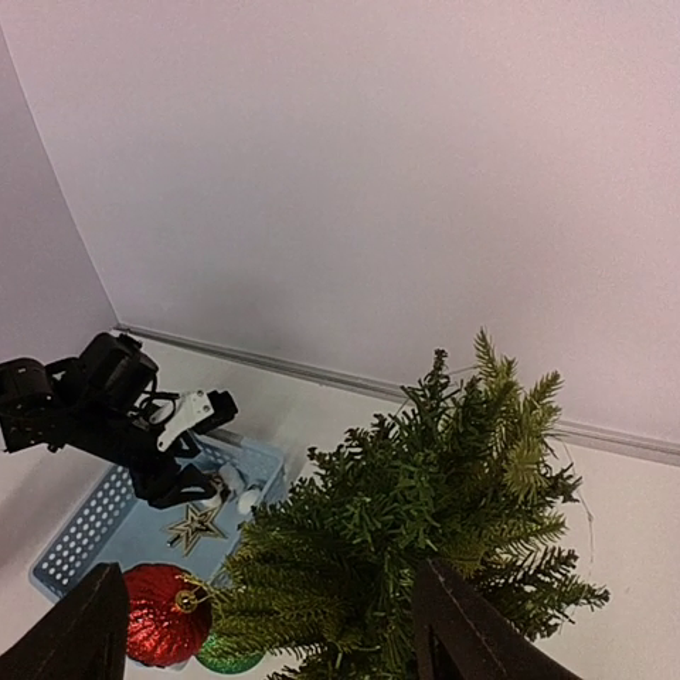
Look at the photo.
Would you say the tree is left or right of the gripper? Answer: The side of the gripper that the tree is on is the right.
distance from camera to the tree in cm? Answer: From the lens, the tree is about 19.0 centimetres away.
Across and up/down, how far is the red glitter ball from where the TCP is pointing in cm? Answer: Lining the jaws up with the red glitter ball requires a translation of 5.0 centimetres left and 12.7 centimetres down.
